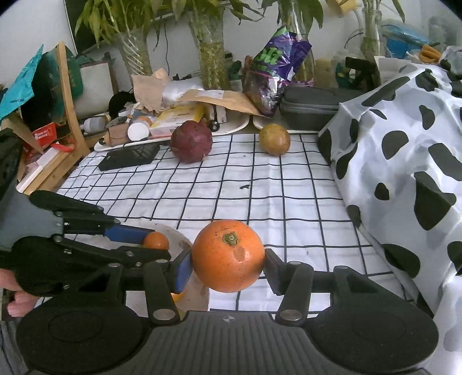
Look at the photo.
Question: What's the straight distance from the dark red fruit seen at x=191, y=141 over to the purple bag seen at x=277, y=72 in centimeters? Digits only.
Answer: 25

Question: Does the width of the yellow-brown fruit seen at x=274, y=139 exceed 10 centimetres? Return a boolean.
Answer: false

Question: How far is the yellow-brown fruit seen at x=274, y=139 from the cow-print cloth seen at x=404, y=150 in centimeters? Digits only.
Answer: 21

Question: How far is the plate seen at x=176, y=234 located from the grey case seen at x=312, y=111 in centimeters? Digits only.
Answer: 31

